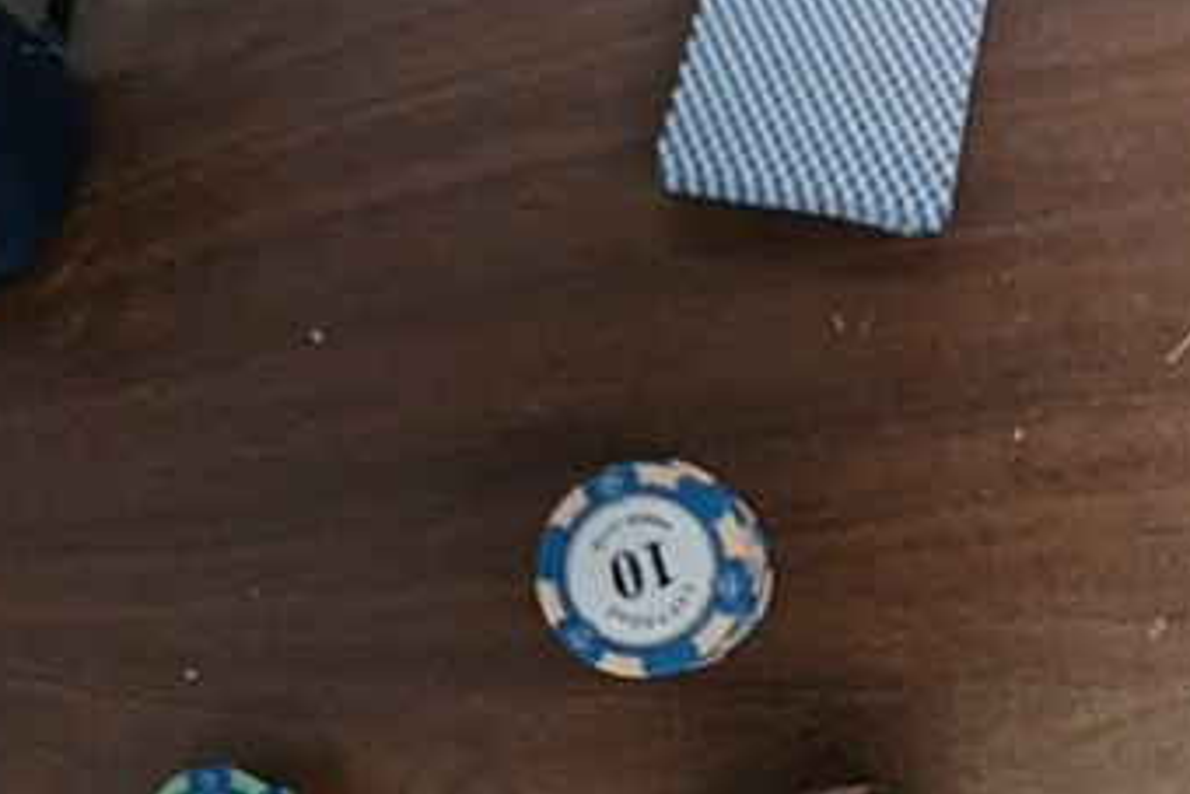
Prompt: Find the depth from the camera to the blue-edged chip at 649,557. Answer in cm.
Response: 22 cm

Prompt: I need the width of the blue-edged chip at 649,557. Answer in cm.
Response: 4 cm

